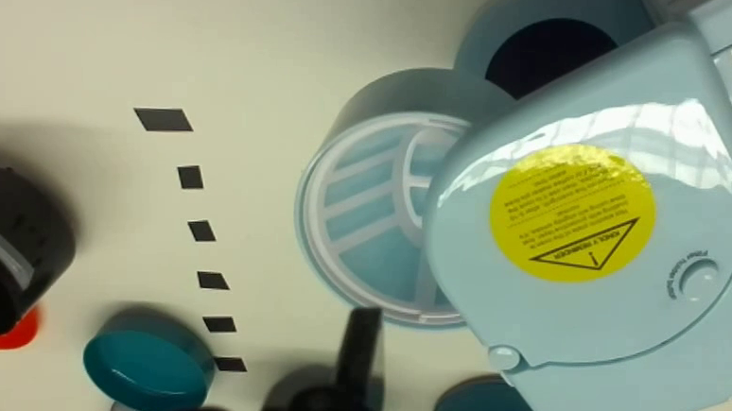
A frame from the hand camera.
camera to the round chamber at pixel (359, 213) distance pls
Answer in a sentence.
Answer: From the viewpoint of this photo, the round chamber at pixel (359, 213) is 13.1 in away.
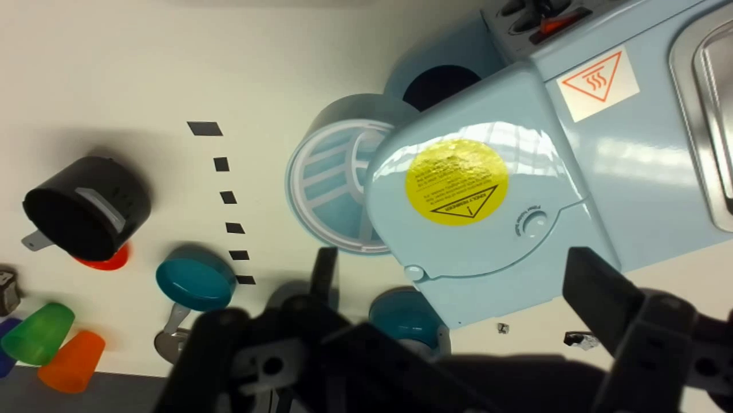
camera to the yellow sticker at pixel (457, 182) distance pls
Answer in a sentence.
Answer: From the viewpoint of this photo, the yellow sticker at pixel (457, 182) is 10.5 in away.
